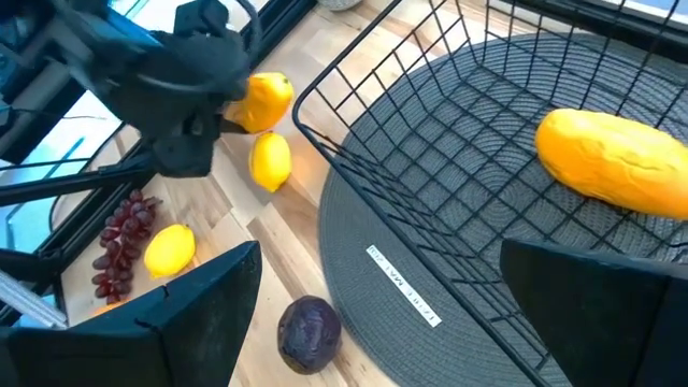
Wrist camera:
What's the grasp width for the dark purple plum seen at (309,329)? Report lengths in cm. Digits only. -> 6.0
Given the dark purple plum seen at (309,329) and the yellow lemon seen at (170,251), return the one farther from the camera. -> yellow lemon
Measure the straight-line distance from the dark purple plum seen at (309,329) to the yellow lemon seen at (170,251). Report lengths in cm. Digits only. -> 23.2
